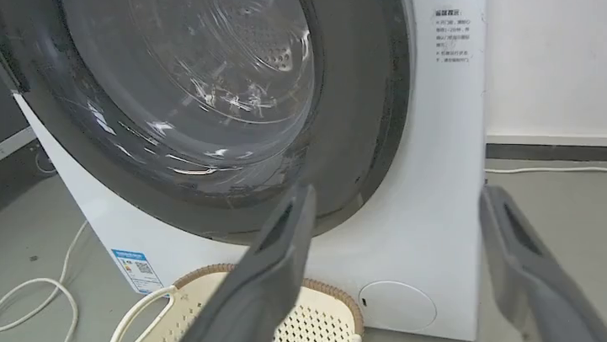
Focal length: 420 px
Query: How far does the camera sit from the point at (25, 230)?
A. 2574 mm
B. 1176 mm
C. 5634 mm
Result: B
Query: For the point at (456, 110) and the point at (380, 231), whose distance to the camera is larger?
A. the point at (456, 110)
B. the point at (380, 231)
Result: B
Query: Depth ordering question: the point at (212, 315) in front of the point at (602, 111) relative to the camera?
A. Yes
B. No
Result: A
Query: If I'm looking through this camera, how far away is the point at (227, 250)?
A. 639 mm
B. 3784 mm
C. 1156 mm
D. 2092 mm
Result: A
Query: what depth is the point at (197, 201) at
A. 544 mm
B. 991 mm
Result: A
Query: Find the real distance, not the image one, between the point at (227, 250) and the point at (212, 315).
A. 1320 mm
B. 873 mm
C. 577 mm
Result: C
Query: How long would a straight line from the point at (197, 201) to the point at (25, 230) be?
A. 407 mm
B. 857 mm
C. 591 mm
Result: B
